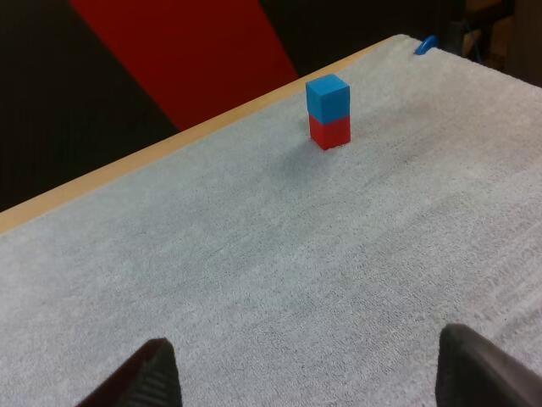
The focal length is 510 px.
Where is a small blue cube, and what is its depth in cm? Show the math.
Pixel: (328, 92)
Opposite edges: (326, 76), (330, 122)
Apparent span = sqrt((330 - 326)**2 + (122 - 76)**2) = 46 px
Actual span ~ 5.4 cm
Distance from the camera = focal length * actual span / apparent span = 510 * 5.4 / 46 = 59.9 cm
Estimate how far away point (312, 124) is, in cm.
63.3
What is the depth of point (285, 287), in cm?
47.6
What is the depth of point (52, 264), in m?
0.54
